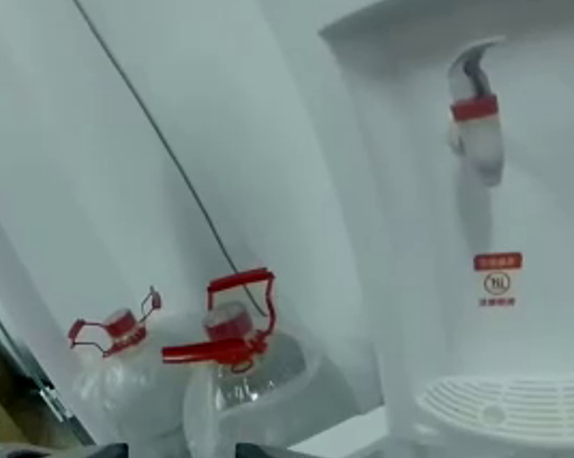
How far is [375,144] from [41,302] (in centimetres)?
63.6

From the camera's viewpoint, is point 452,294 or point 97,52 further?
point 97,52

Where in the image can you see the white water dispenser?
(527, 157)

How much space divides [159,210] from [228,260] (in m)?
0.165

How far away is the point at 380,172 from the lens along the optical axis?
0.221m

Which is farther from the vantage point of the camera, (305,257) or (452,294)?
(305,257)

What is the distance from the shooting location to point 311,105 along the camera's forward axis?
21.4 cm

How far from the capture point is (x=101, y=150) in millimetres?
579

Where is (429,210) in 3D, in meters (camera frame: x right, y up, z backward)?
(0.098, 0.014, -0.232)

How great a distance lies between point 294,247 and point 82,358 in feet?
1.479

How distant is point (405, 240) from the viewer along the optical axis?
0.234 meters

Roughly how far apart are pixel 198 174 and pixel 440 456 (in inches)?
21.07

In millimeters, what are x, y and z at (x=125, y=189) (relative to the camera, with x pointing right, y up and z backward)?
(-314, 89, -595)

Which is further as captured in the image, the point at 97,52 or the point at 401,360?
the point at 97,52

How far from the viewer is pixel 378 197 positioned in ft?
0.732

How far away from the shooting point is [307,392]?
34.9cm

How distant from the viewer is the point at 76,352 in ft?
1.684

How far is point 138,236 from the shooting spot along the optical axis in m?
0.626
